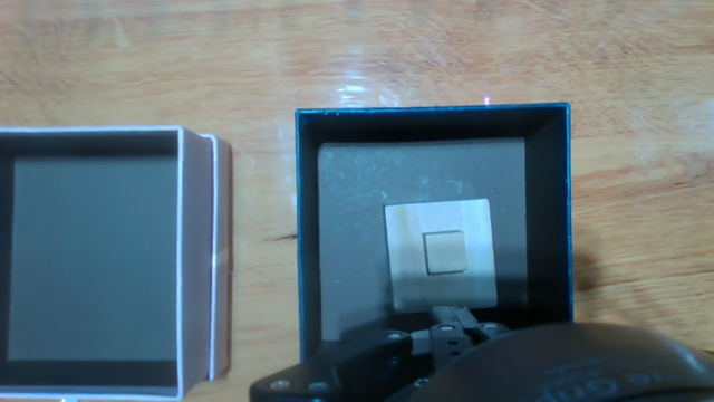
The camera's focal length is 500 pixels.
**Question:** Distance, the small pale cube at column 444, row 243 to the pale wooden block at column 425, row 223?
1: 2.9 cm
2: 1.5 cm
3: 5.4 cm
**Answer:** 2

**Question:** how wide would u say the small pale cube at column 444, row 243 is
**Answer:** 2.1 cm

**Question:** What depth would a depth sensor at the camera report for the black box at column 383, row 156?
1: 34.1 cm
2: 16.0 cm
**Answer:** 1

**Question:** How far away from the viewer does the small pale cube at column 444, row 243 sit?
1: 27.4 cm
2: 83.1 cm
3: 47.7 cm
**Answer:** 1

